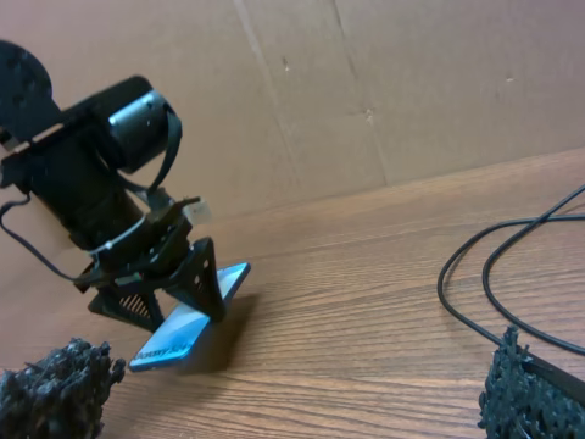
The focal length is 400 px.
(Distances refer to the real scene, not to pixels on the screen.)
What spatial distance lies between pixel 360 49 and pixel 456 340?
416 millimetres

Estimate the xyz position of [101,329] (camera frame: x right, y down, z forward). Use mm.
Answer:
(-274, 159, 573)

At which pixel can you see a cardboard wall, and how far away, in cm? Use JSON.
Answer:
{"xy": [402, 85], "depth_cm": 55.8}

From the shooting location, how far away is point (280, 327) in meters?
0.422

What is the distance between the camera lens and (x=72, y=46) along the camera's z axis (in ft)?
2.393

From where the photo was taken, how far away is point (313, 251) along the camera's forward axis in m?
0.536

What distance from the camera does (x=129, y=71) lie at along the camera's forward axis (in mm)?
712

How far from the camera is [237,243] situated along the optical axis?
0.661 m

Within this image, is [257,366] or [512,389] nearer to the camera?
[512,389]

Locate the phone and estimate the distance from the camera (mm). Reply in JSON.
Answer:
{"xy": [189, 320], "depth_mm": 389}

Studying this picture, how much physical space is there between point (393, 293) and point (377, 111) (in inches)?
12.00

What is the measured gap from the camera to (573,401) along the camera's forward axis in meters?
0.066

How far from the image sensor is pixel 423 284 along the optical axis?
0.394 m

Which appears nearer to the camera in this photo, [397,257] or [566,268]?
[566,268]

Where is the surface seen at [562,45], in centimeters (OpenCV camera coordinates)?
(32.9, -21.2, 46.9)

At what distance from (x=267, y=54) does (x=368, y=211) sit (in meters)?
0.287

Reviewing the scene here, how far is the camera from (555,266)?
13.66 inches

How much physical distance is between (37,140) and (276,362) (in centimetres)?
27.4

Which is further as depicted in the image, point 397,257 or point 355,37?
point 355,37
